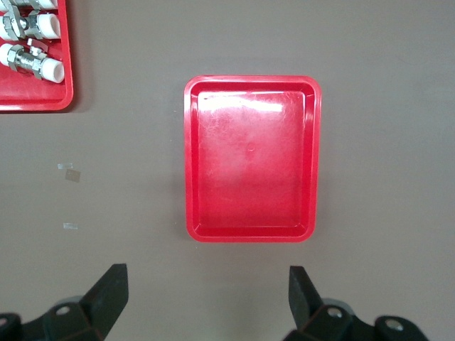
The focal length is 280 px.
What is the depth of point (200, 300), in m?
0.62
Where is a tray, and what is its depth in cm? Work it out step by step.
Position in the image: (252, 126)
Opposite edges: (252, 76), (252, 241)
Size in the image = 241 - 76 = 165 px
Physical size ≈ 32.9 cm
Depth = focal length * physical size / size in the image = 280 * 32.9 / 165 = 55.8 cm
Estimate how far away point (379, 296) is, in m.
0.62
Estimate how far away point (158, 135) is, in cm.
56.8
